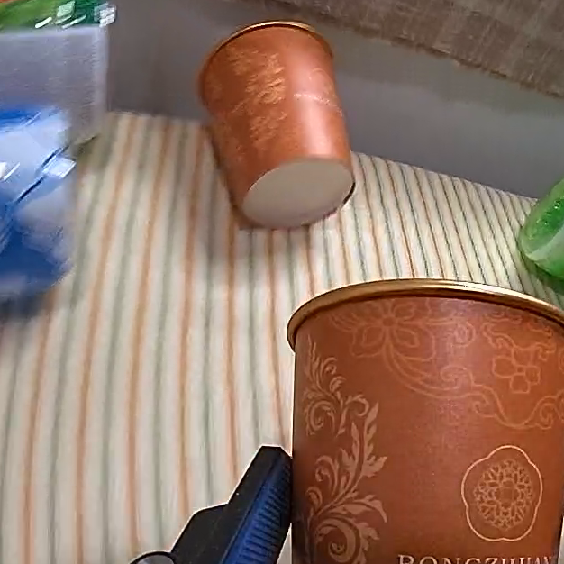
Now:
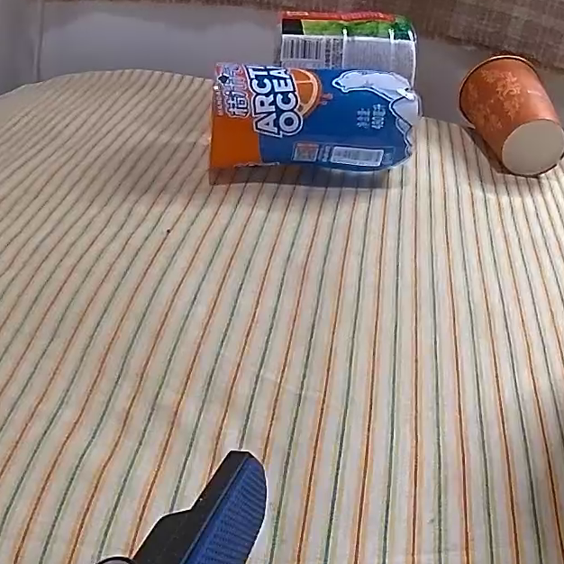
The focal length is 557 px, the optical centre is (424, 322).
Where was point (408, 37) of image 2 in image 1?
[95, 17]
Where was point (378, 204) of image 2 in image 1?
[31, 355]
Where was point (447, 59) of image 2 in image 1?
[195, 13]
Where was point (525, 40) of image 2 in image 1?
out of view
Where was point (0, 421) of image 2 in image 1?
out of view
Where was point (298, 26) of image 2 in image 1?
out of view
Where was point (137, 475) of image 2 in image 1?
out of view
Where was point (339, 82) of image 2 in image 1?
out of view
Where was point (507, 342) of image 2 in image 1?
out of view
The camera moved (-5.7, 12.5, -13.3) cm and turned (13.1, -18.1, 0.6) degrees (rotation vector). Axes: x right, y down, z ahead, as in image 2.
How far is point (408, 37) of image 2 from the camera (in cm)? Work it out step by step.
In image 1: (95, 17)
Lens distortion: too large to triangulate
Depth by eye ~ 34.9 cm
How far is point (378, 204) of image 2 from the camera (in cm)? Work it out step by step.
In image 1: (31, 355)
Lens distortion: too large to triangulate
Depth by eye ~ 32.4 cm
